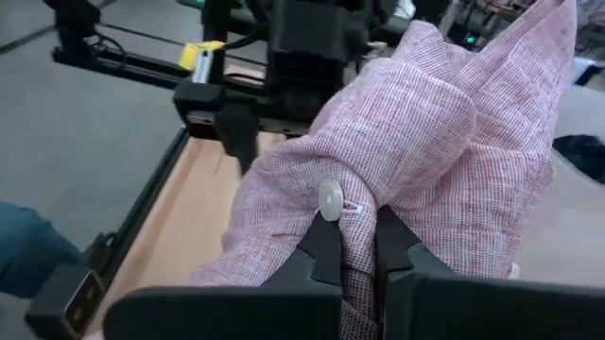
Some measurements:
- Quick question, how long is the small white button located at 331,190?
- 1.2 cm
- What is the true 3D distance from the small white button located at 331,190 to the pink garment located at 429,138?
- 3.4 cm
